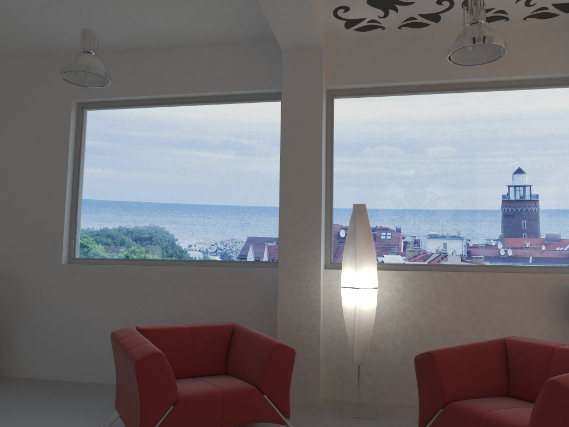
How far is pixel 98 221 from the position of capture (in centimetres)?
536

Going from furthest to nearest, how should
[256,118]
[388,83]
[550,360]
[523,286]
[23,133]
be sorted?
[23,133], [256,118], [388,83], [523,286], [550,360]

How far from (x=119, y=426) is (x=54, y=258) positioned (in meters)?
2.27

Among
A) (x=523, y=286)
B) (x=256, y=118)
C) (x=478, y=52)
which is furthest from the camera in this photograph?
(x=256, y=118)

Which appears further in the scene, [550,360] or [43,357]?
[43,357]

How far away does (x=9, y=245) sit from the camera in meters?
5.40

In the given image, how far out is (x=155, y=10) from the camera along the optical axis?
4457mm

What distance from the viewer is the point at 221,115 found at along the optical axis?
5.21m

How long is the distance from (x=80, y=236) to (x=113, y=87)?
1660 mm

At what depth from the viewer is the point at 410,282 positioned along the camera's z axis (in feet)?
14.9

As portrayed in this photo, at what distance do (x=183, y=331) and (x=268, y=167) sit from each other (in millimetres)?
1915

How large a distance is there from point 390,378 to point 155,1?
3.95 metres

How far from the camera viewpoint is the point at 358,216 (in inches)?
169

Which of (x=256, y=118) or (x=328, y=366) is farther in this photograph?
(x=256, y=118)

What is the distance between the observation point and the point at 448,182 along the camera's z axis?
468cm

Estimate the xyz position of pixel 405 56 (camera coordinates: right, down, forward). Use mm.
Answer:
(1166, -1515, 4755)

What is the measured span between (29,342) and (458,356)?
14.3 feet

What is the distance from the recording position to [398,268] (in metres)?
4.66

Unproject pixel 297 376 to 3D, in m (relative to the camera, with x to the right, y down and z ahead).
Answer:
(0.12, 1.47, 4.45)

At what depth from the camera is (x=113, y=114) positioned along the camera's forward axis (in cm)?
546

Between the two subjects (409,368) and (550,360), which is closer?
(550,360)

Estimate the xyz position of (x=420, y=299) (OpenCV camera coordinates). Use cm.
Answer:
(125, 79, 450)

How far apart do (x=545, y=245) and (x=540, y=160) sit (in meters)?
0.78
